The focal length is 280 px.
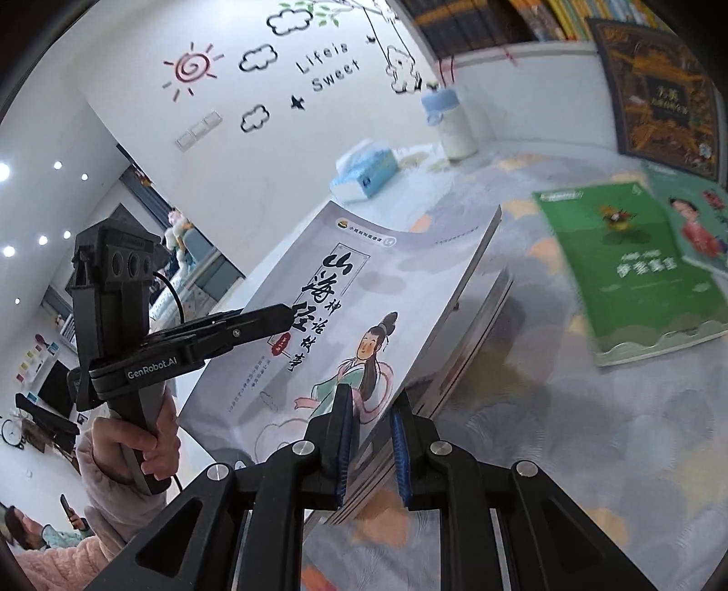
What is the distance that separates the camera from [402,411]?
0.10m

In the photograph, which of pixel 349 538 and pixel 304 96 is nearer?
pixel 349 538

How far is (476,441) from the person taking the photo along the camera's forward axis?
0.536ft

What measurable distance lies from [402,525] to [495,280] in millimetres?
182

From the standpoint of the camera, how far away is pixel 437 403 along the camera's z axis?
172 millimetres

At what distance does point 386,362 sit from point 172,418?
17.6cm

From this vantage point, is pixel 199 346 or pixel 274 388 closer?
pixel 199 346

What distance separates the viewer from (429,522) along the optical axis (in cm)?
14.3

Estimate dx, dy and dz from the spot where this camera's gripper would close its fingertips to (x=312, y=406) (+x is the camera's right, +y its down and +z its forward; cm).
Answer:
(-3.2, 1.1, 2.2)

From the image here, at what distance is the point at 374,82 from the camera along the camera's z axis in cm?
136.0

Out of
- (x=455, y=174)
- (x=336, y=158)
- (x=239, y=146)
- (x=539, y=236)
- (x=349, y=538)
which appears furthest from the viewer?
(x=336, y=158)

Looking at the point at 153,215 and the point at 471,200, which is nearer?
the point at 471,200

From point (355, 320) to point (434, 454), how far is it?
10.4cm

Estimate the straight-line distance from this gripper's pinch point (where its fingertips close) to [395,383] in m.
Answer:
0.02

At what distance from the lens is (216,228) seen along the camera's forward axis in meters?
1.23

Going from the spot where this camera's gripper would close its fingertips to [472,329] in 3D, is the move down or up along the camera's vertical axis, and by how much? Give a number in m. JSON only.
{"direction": "up", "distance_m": 0.031}

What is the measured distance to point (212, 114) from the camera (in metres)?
0.95

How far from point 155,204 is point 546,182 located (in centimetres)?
454.0

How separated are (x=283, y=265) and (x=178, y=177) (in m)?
1.31

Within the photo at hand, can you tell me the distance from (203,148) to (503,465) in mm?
1556

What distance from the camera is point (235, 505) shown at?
0.06 m

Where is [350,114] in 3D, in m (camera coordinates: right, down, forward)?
(-0.100, -1.258, 1.361)

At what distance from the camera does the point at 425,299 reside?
0.460 ft

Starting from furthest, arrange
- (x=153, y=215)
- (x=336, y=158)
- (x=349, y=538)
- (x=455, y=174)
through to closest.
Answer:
(x=153, y=215) > (x=336, y=158) > (x=455, y=174) > (x=349, y=538)

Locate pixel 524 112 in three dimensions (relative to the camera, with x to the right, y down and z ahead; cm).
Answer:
(27.9, -36.9, 33.1)

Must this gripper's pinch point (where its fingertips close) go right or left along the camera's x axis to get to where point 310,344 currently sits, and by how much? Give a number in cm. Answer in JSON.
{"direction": "left", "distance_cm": 3.8}

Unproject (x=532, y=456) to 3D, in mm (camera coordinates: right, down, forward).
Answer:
(103, 84, 137)
